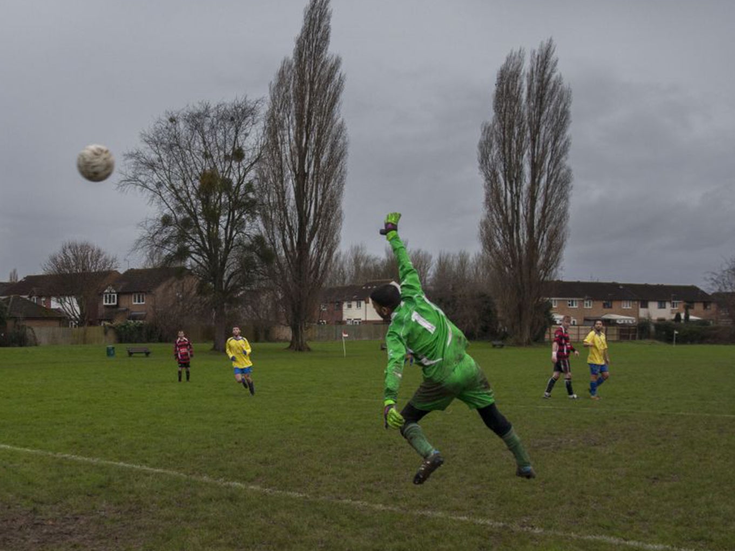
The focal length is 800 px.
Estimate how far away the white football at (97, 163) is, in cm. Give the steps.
Endpoints: (76, 163), (115, 163)
Physical span ~ 21.7 cm
Apparent span = 115 - 76 = 39 px
Distance = focal length * physical span / apparent span = 800 * 21.7 / 39 = 445.1 cm
